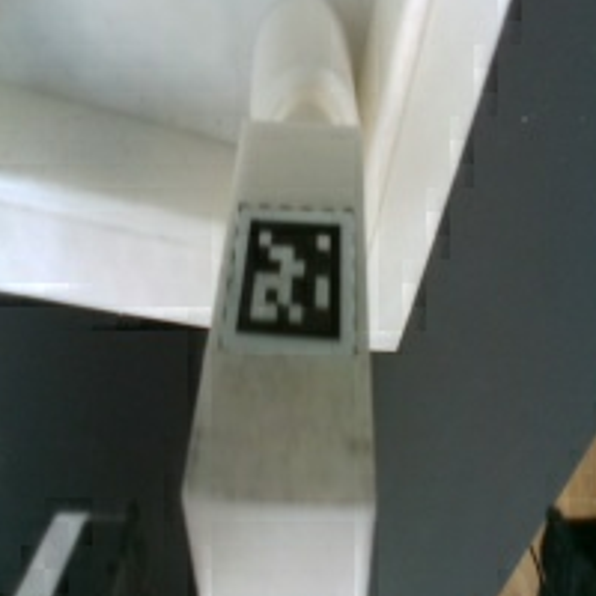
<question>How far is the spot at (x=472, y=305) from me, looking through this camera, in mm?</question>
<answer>about 212 mm</answer>
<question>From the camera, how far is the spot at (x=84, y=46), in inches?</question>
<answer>about 6.0 in</answer>
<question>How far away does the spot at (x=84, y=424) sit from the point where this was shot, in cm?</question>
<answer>about 22.4 cm</answer>
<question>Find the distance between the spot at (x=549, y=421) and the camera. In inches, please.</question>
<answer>about 9.9 in</answer>
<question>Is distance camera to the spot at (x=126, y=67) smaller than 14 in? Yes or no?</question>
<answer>yes</answer>
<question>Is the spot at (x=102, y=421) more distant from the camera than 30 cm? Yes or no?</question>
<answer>no</answer>
